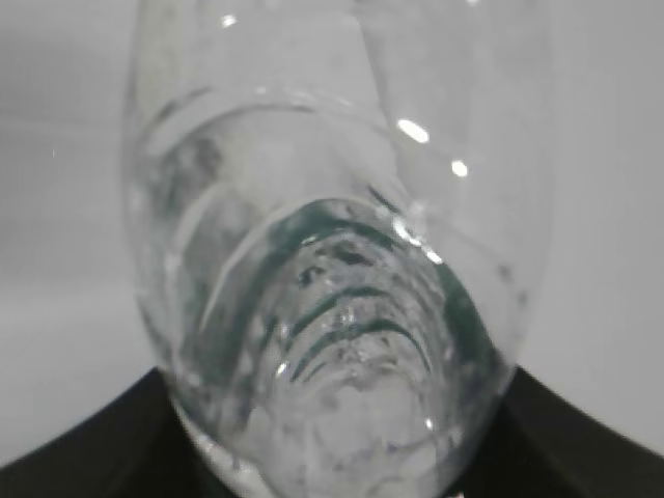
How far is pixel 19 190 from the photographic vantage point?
0.923 feet

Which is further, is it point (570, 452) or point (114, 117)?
point (114, 117)

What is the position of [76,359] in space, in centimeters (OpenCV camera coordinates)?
(-14.2, 7.1, 28.2)

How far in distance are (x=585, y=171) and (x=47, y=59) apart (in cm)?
37.8

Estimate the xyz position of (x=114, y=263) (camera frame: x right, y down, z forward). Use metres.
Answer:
(-0.135, 0.020, 0.313)

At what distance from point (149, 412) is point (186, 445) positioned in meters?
0.012

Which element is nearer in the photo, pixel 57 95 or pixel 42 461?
pixel 42 461

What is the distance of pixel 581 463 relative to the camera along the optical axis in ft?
0.214

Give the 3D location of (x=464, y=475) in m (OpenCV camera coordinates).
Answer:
(0.026, 0.049, 0.102)

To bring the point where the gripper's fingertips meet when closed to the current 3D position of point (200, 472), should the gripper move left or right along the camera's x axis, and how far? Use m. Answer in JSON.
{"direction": "left", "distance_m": 0.024}

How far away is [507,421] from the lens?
3.09 inches

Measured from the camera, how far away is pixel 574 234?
1.271ft

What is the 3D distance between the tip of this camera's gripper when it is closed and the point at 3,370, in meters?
0.215

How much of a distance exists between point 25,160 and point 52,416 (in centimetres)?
14.0

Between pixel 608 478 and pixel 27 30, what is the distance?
359 millimetres

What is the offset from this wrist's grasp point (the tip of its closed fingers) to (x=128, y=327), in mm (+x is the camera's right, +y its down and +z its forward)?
(-123, 33, 188)

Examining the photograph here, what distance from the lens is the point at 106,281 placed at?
30.6 cm

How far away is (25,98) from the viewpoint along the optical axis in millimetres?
296

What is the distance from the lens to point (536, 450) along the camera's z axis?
6.9 cm

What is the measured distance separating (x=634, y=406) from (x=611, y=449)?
38.1cm

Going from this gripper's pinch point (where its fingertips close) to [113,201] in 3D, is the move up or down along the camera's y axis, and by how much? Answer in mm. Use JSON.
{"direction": "up", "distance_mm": 43}

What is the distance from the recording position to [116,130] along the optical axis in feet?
1.105

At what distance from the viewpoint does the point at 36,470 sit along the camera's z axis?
0.209 ft

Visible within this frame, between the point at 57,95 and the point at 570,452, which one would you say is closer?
the point at 570,452

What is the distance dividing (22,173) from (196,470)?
0.830 feet
